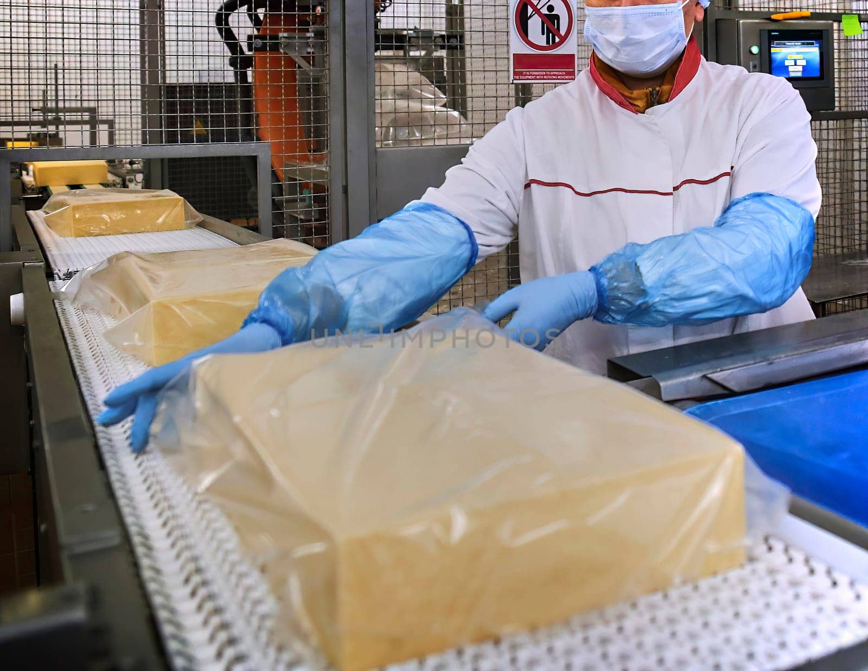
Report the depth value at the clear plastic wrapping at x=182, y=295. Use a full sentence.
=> The depth of the clear plastic wrapping at x=182, y=295 is 1.73 m.
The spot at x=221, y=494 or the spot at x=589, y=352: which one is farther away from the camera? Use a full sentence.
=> Between the spot at x=221, y=494 and the spot at x=589, y=352, the object deeper in the scene is the spot at x=589, y=352.
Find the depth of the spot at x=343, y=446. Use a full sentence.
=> From the lens, the spot at x=343, y=446 is about 1.23 m away.
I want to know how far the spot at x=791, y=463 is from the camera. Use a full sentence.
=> From the viewpoint of this photo, the spot at x=791, y=463 is 1.55 m away.
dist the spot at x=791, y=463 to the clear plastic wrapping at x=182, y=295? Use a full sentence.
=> Taking depth into account, the spot at x=791, y=463 and the clear plastic wrapping at x=182, y=295 are 0.88 m apart.
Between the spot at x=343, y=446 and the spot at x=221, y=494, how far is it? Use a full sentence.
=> Taking depth into account, the spot at x=221, y=494 and the spot at x=343, y=446 are 0.15 m apart.
